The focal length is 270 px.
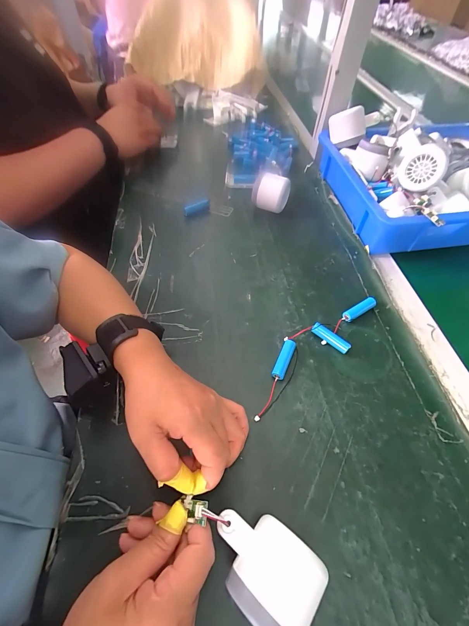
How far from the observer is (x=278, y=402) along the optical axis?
30.1 cm

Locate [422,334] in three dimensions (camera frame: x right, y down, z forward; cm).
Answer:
(24.3, 2.8, 34.7)

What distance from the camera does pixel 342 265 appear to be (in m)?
0.41

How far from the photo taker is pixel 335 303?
376 millimetres

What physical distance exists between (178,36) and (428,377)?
101.4cm

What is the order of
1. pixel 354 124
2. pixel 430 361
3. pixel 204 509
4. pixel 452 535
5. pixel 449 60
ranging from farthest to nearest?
pixel 449 60
pixel 354 124
pixel 430 361
pixel 452 535
pixel 204 509

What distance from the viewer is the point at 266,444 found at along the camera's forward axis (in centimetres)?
27.8

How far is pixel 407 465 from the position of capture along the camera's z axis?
0.27m

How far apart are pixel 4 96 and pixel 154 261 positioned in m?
0.40

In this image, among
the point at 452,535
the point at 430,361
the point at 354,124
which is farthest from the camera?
the point at 354,124

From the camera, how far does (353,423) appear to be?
0.949 ft

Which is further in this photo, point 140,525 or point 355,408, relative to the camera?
point 355,408

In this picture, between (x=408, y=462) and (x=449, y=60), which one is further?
(x=449, y=60)

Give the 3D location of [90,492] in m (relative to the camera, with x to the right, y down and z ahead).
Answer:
(-0.135, 0.168, 0.251)

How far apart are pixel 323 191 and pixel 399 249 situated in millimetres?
184

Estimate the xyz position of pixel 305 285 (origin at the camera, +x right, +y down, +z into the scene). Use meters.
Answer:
(0.104, -0.040, 0.395)

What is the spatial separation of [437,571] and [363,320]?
247 millimetres

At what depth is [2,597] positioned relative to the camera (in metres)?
0.20

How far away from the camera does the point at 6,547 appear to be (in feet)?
0.69

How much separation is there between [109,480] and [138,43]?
96.3 cm

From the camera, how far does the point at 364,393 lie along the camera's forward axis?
30.9 centimetres

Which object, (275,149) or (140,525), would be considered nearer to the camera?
(140,525)

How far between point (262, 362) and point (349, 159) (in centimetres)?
38.5
